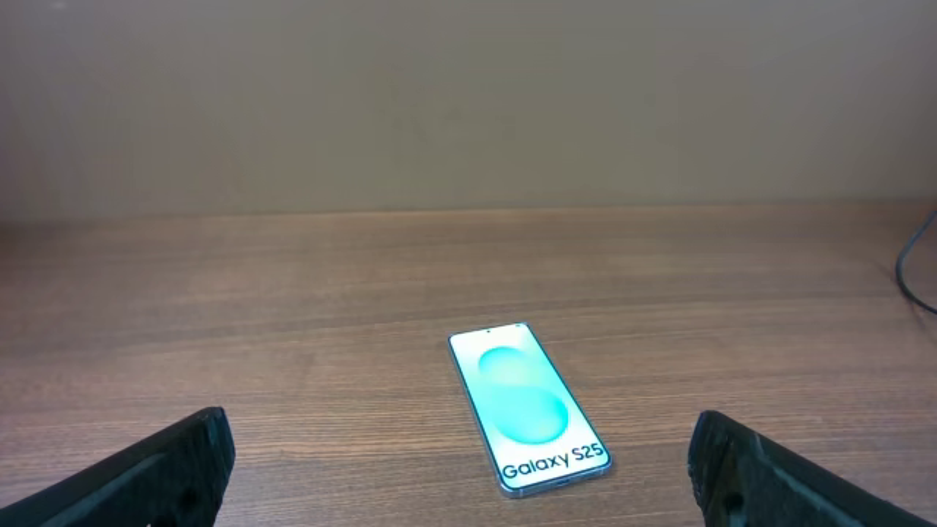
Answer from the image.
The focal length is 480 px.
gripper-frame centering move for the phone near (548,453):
right by 1.9 inches / down by 6.1 inches
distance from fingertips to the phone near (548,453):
8.3 inches
